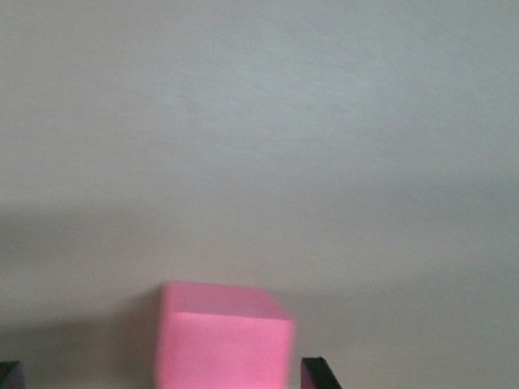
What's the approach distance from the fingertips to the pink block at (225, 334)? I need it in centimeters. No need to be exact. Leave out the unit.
6
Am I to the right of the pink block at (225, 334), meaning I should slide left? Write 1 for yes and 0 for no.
0
